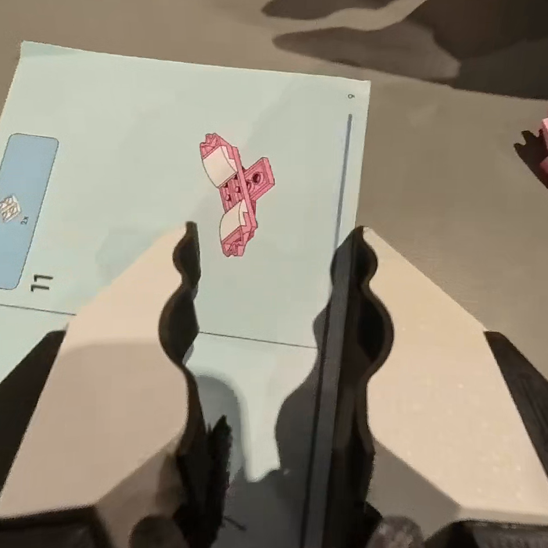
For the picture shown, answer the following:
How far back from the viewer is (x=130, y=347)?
89 millimetres

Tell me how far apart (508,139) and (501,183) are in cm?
1.7

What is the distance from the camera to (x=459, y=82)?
0.171 m

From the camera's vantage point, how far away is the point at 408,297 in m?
0.103

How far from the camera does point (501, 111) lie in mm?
167

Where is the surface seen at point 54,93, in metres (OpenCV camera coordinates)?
(-0.078, -0.064, 0.169)

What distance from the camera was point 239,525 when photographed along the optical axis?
0.130 meters

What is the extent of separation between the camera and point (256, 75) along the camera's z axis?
0.172m

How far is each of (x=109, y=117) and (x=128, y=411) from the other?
0.406ft

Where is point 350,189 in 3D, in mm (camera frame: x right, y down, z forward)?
(26, -28, 159)

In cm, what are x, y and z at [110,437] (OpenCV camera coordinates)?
(-2.5, 2.5, 7.2)

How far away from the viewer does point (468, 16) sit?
179 millimetres

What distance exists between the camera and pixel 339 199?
158 millimetres

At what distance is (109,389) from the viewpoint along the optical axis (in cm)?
8.0

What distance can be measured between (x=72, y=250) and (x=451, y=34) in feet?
0.516
